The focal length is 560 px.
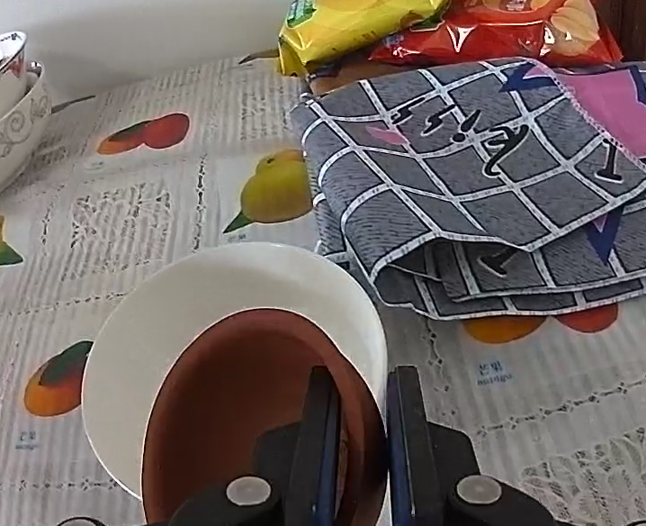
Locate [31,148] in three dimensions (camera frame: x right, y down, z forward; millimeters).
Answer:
(-251, -95, 423)

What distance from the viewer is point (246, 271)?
245 mm

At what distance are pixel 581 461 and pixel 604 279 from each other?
3.58 inches

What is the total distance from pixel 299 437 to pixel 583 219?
21.8 cm

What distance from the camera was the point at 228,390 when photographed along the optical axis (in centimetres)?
12.2

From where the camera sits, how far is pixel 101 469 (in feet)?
0.798

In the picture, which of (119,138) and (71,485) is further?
(119,138)

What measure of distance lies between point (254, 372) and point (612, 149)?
0.850 ft

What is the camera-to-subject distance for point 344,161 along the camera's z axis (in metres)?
0.278

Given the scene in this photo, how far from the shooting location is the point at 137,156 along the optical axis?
1.377ft

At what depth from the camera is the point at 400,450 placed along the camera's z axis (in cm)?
8.9

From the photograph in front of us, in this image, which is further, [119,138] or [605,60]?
[119,138]

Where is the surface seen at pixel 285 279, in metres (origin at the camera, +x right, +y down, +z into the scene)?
(-0.016, 0.007, 0.241)

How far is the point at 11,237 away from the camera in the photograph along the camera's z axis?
14.55 inches

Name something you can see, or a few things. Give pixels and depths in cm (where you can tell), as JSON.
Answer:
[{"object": "white bowl", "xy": [215, 315]}, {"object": "folded grey checked cloth", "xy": [542, 186], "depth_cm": 28.3}]

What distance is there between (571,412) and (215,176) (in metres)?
0.268

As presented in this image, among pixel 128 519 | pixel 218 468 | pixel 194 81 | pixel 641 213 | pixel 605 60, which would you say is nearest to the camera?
pixel 218 468

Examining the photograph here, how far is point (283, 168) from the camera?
363 millimetres
